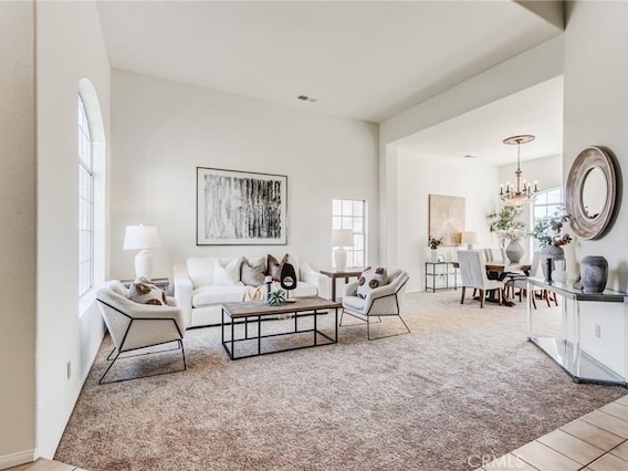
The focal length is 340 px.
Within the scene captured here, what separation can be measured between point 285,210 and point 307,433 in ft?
13.9

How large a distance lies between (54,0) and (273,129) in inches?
156

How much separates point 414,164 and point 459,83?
258 centimetres

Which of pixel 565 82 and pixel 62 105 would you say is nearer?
pixel 62 105

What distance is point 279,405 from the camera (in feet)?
7.97

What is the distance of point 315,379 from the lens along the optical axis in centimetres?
286

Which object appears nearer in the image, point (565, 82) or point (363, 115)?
point (565, 82)

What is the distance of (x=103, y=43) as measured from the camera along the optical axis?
4014 millimetres

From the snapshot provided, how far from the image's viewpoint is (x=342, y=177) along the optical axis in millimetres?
6532

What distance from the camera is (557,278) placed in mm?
3391

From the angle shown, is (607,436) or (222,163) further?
(222,163)

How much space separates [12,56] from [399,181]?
6502 millimetres

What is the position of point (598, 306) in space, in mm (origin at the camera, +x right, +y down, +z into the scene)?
(2675, 669, 3127)

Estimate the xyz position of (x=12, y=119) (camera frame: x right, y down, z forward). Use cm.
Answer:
(-144, -55, 166)

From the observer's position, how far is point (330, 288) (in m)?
5.63

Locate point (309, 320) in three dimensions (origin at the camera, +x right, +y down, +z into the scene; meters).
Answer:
(-0.07, 1.21, 4.88)

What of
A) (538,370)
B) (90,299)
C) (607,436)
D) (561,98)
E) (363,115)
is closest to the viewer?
(607,436)

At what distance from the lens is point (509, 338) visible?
396 centimetres

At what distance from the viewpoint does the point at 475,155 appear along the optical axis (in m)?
7.38

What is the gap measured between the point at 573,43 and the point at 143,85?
5.35 meters

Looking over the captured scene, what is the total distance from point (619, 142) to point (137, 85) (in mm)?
5662

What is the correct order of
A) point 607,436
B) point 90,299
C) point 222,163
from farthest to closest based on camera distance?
point 222,163, point 90,299, point 607,436

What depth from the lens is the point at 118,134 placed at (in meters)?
4.76
